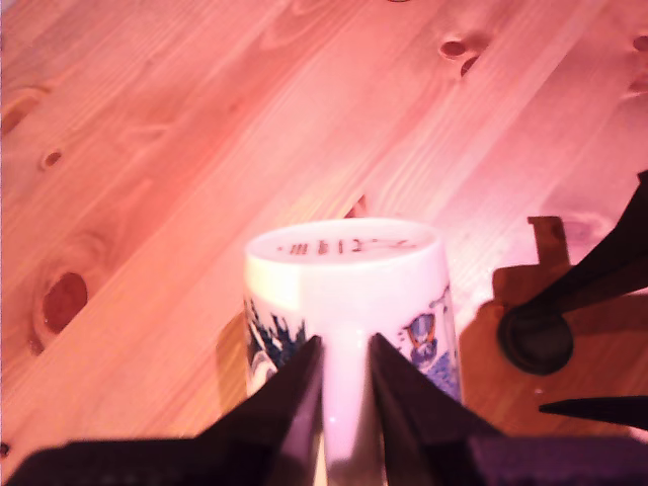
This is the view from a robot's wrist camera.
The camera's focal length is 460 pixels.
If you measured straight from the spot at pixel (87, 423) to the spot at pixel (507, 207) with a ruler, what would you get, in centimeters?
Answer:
28.7
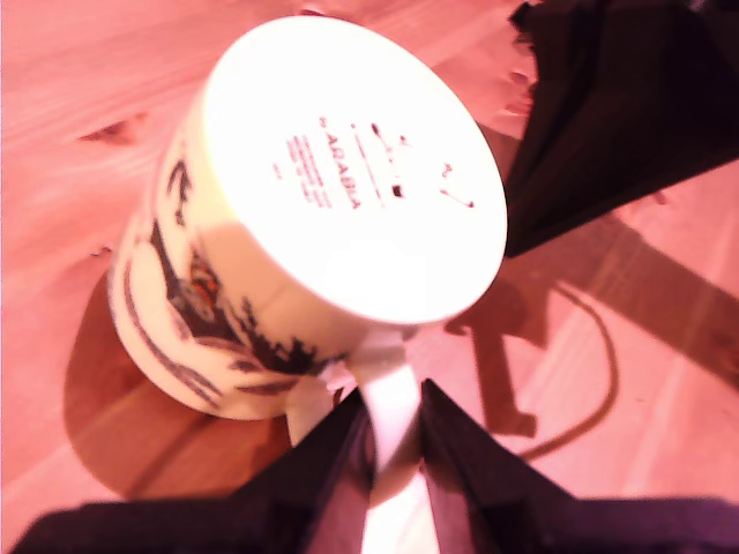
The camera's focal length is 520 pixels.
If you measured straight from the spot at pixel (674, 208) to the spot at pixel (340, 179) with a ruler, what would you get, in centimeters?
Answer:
24.8
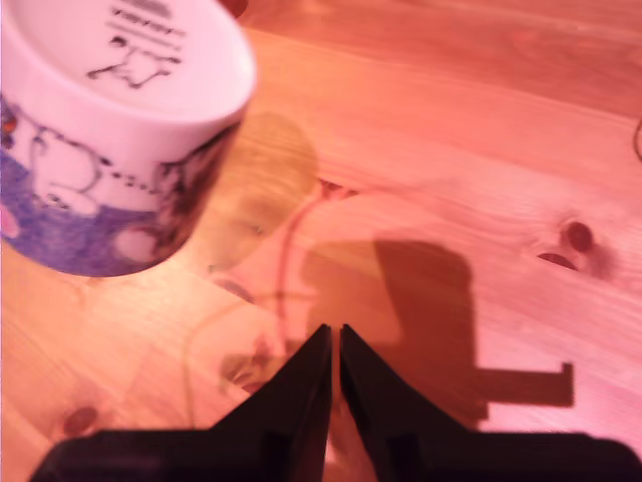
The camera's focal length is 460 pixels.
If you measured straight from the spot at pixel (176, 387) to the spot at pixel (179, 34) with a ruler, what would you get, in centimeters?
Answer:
22.3
